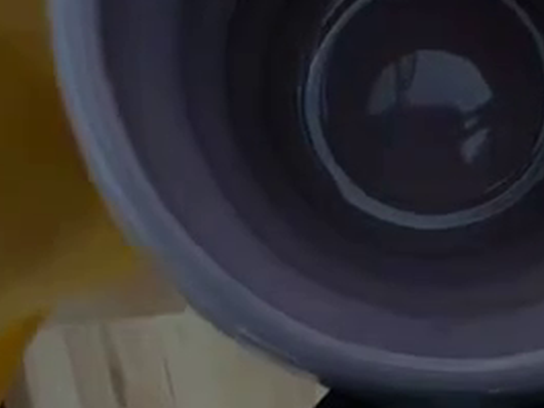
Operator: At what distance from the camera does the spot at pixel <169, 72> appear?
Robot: Roughly 9.6 cm.
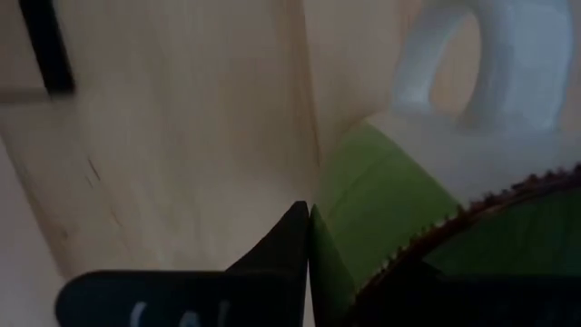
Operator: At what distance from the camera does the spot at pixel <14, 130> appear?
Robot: Roughly 12.2 cm.
